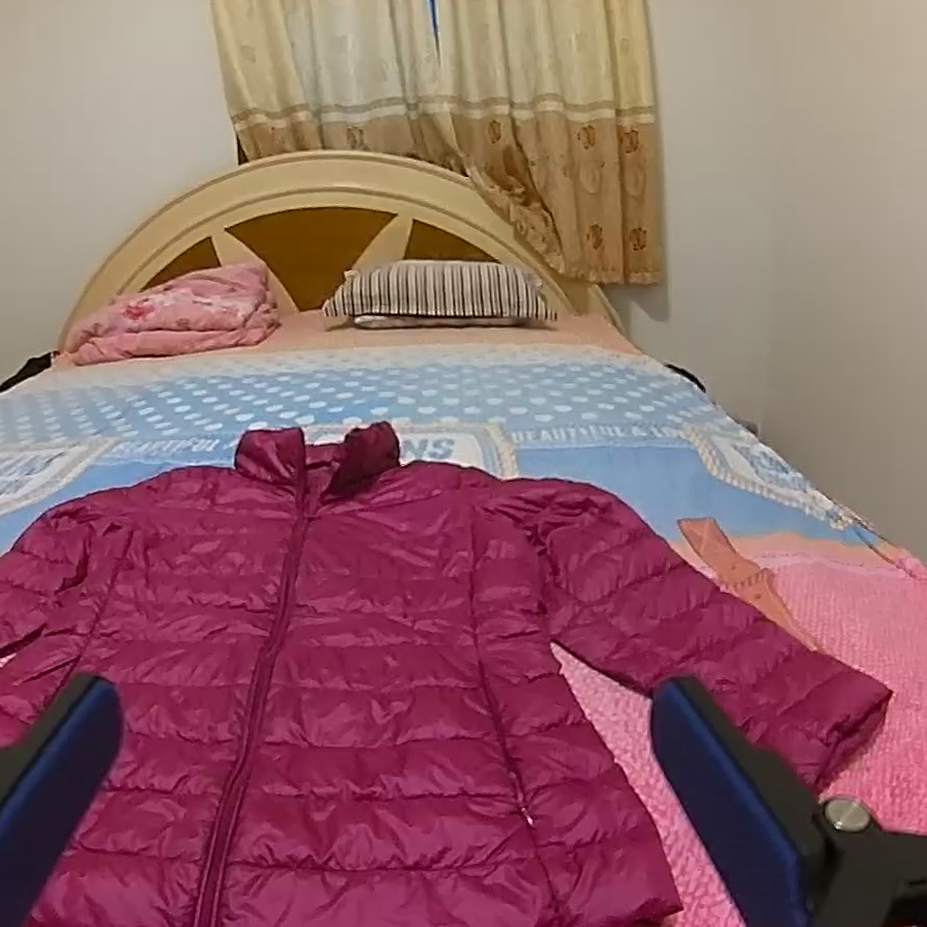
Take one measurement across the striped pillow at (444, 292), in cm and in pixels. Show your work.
True size ≈ 57.6 cm
Endpoints: (332, 294), (540, 291)
Apparent size = √((540 − 332)² + (294 − 291)²) = 208 px
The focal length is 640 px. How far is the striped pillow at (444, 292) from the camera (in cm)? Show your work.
Depth = focal length × true size / apparent size = 640 × 57.6 / 208 = 177.2 cm
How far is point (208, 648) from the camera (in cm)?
43.3
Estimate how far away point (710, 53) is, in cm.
157.5
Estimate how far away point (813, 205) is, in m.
1.480
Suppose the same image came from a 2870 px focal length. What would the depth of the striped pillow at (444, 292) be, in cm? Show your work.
Depth = focal length × true size / apparent size = 2870 × 57.6 / 208 = 794.8 cm
